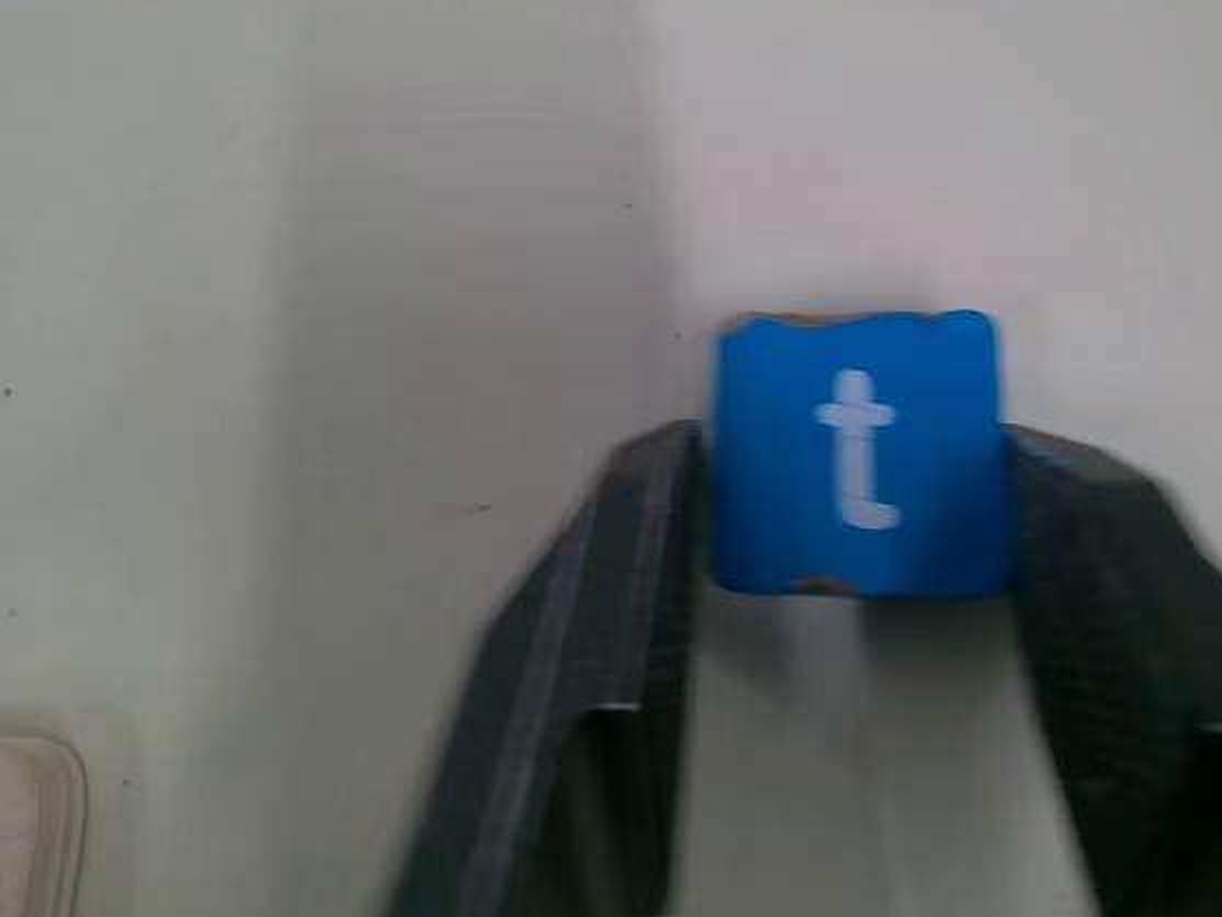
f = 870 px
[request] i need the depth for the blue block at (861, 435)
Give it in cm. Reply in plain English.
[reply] The blue block at (861, 435) has a depth from the camera of 9.4 centimeters.
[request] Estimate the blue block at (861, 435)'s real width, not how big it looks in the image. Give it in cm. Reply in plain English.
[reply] A gripper closing on the blue block at (861, 435) needs an opening of about 3.1 centimeters.
